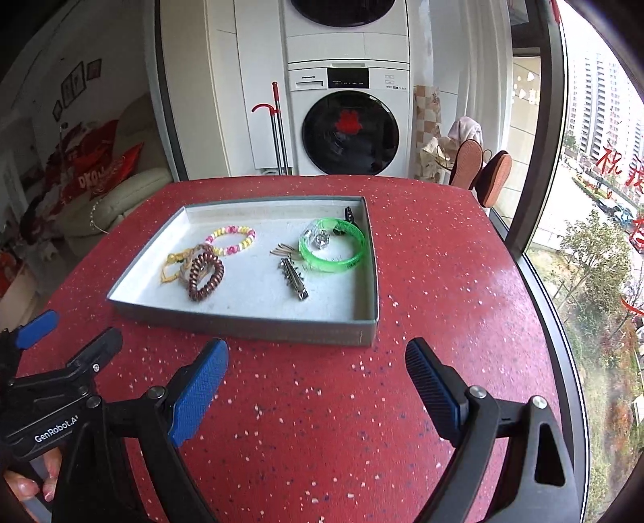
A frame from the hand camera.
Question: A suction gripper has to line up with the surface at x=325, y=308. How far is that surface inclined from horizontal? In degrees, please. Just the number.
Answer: 1

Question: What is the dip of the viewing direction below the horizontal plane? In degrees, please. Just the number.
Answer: 40

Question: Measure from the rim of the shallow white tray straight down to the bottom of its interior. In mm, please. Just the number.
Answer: 32

